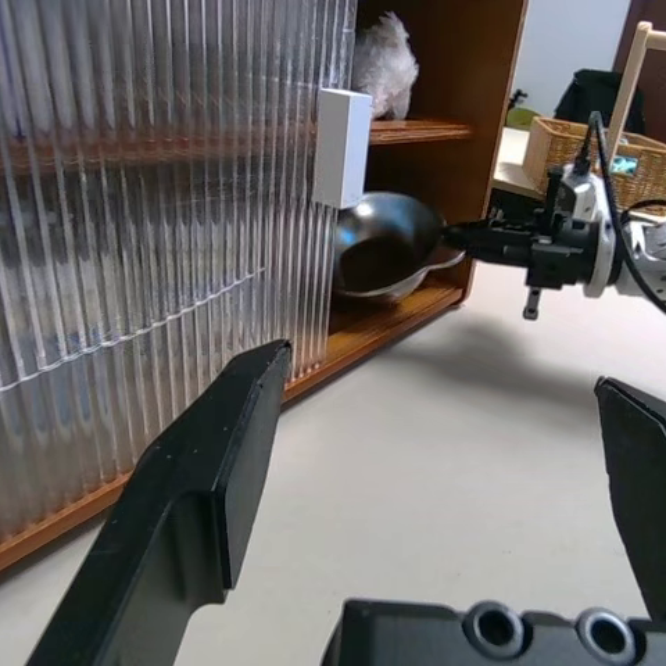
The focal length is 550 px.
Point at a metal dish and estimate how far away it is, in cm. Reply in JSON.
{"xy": [387, 242], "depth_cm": 44.1}
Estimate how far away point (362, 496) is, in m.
0.284
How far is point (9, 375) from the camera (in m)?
0.191
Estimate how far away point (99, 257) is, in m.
0.204
